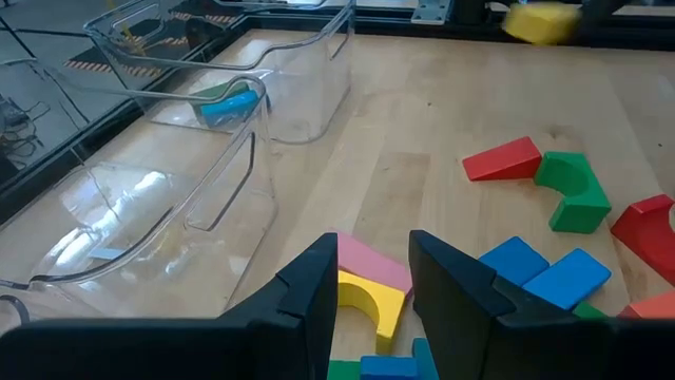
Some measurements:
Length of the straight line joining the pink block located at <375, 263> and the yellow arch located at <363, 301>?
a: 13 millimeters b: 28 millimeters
b
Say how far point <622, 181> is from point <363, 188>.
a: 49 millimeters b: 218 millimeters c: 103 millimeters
b
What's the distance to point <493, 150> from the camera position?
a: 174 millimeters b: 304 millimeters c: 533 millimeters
b
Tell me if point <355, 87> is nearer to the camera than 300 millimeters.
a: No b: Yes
a
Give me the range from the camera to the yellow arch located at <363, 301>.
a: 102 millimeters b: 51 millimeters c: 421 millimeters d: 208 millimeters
d
